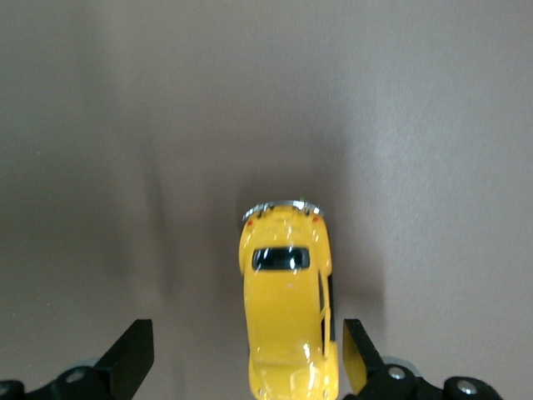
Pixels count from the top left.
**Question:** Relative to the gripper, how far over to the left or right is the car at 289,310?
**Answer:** Estimate: 0.019 meters to the right.

